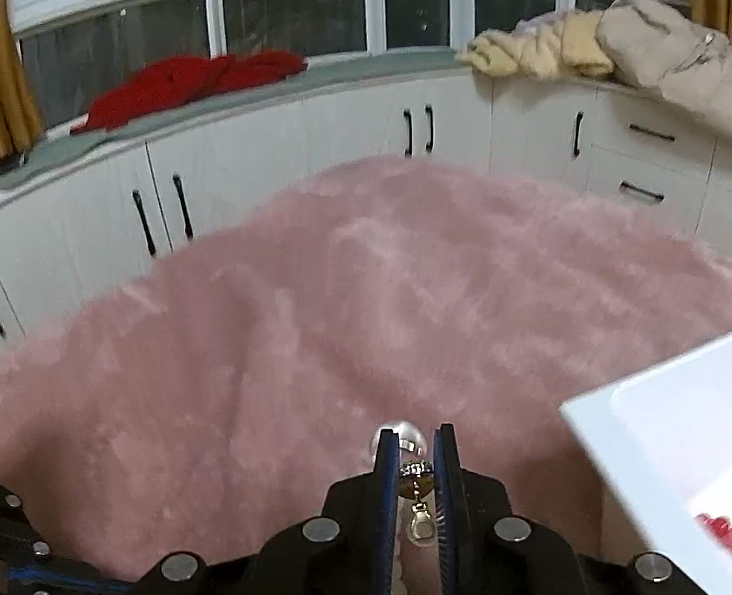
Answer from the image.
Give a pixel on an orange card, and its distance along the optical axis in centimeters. I don't see the orange card anywhere in the frame.
